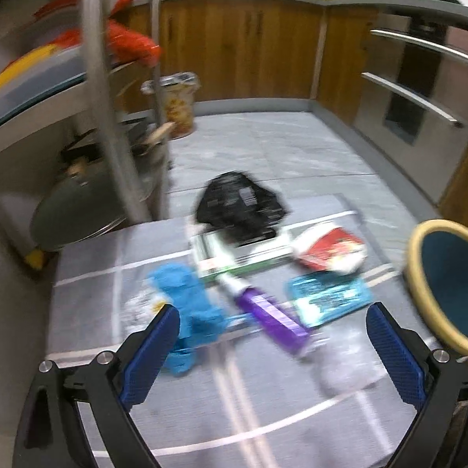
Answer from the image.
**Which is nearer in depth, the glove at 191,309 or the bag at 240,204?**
The glove.

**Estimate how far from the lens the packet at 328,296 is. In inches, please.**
Somewhere near 11.2 in.

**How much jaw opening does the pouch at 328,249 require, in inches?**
Around 3.5 in, I'd say.

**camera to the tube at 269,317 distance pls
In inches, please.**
I'd say 9.7 in.

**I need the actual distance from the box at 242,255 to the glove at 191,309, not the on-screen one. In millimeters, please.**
Just about 124 mm.

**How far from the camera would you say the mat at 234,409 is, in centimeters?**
I'd say 19.8 cm.

